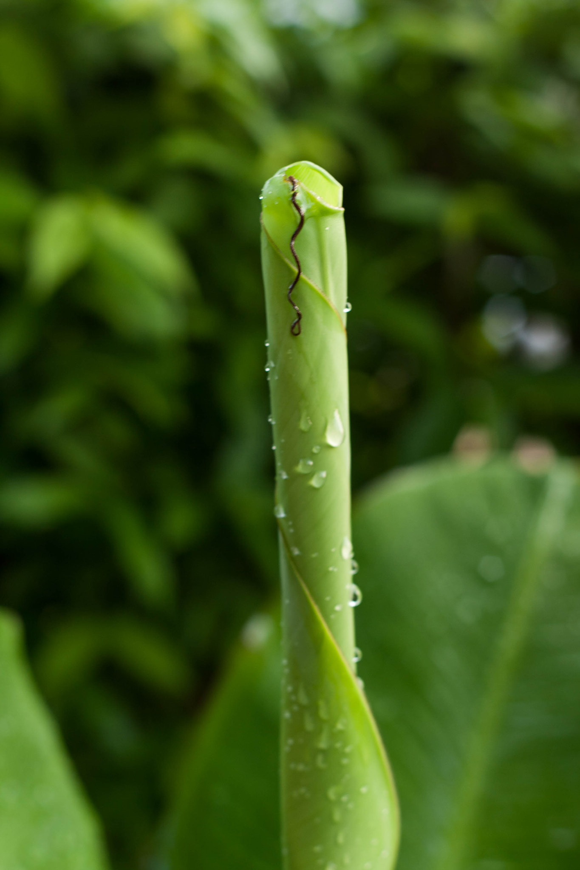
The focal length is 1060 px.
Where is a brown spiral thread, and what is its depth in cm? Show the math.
Location: (296, 258)
Edge pixels: (295, 178), (295, 335)
Apparent size = 335 - 178 = 157 px
Actual size: about 5.0 cm
Depth = focal length * actual size / apparent size = 1060 * 5.0 / 157 = 33.8 cm
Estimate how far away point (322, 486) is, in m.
0.348
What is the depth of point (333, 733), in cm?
35.9
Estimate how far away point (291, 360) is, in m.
0.339
